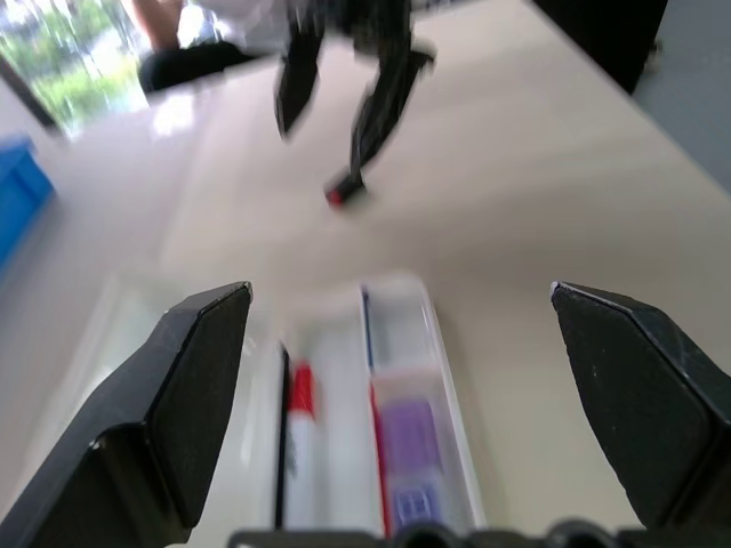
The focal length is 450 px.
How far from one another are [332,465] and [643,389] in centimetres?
16.8

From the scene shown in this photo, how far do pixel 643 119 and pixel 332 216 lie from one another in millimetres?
234

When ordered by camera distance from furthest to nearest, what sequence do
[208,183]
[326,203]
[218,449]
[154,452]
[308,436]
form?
[208,183] → [326,203] → [308,436] → [218,449] → [154,452]

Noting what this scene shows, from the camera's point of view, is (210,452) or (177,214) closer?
(210,452)

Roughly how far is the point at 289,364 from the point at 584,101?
0.304 m

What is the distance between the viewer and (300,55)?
274 mm

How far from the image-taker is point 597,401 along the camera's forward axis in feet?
0.278

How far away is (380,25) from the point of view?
0.227 meters

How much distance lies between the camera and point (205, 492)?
7.5 centimetres

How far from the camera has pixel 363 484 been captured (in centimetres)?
20.2

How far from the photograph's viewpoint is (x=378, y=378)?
0.233 meters

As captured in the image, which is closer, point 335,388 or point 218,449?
point 218,449

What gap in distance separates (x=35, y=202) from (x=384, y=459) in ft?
1.636

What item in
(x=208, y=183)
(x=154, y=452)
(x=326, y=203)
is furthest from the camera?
(x=208, y=183)

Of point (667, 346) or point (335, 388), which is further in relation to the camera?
point (335, 388)

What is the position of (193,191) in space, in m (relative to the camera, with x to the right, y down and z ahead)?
(-0.165, -0.082, 0.436)

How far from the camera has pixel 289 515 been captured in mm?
192

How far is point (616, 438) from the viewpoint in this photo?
7.9cm

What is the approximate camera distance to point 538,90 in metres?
0.382

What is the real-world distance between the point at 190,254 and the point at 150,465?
32.4 cm

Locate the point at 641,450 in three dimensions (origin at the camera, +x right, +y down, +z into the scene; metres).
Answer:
(0.045, 0.028, 0.072)

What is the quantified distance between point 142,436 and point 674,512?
0.251 feet

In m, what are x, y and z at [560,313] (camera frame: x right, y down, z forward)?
(0.044, 0.009, 0.102)
